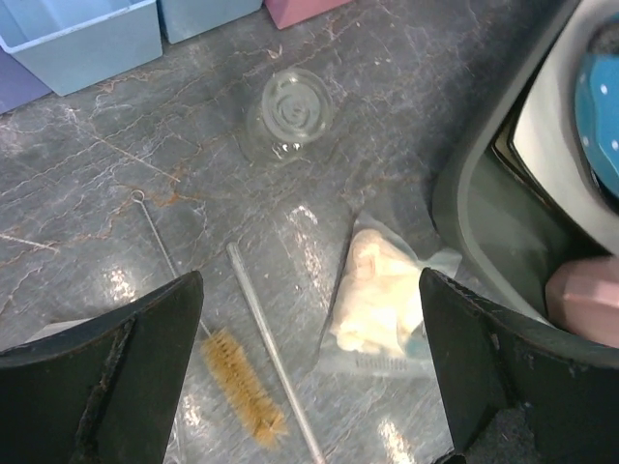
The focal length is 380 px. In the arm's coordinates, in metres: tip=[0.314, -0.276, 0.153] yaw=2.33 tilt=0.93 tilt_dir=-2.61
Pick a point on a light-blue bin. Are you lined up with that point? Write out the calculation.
Light-blue bin: pixel (73, 43)
Where the gripper would land if lowered straight down: (258, 261)
Error right in the image: about -0.104 m
Error up in the image: about 0.115 m
Image right, in the arm's axes = (cos(yaw), sin(yaw)) = (cos(2.33), sin(2.33)) = (-0.688, 0.725)
Image up, in the arm's axes = (-sin(yaw), cos(yaw)) = (-0.725, -0.688)
Move = error right * image right + error up * image up = -0.104 * (-0.688, 0.725) + 0.115 * (-0.725, -0.688) = (-0.012, -0.155) m
Target = tip + move = (0.314, -0.276) + (-0.012, -0.155) = (0.302, -0.431) m
Length of the move = sqrt((-0.012)^2 + (-0.155)^2) = 0.155 m
Lined up (within 0.02 m)? 0.155 >= 0.02, so no
